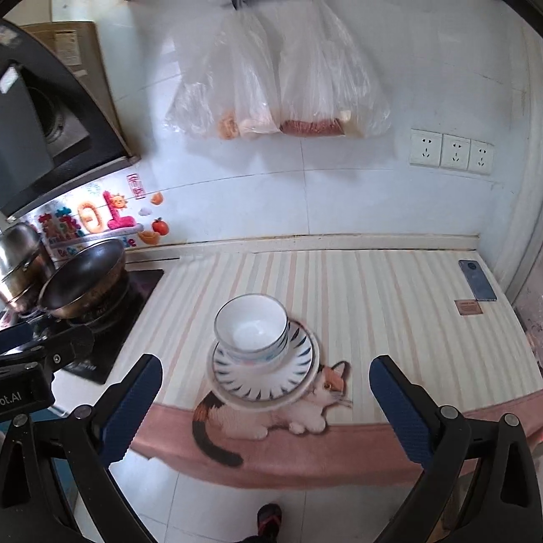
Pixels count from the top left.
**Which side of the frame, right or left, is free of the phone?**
left

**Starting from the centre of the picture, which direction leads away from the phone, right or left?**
left

